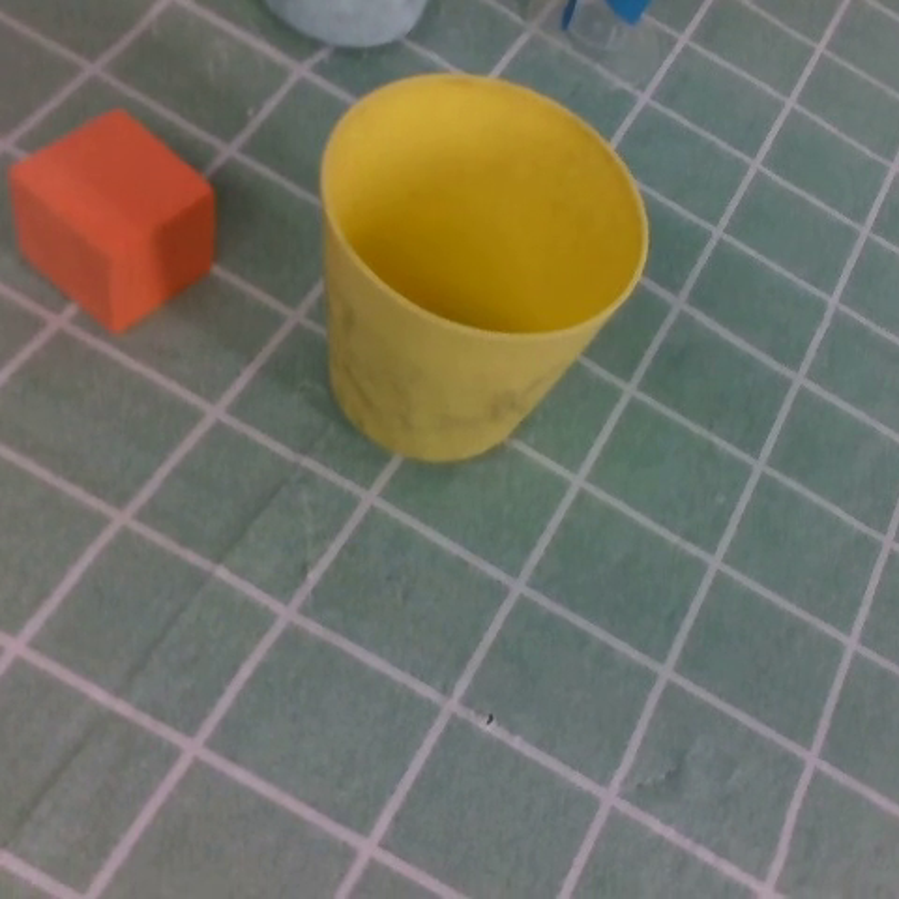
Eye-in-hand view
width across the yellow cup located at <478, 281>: 0.08m
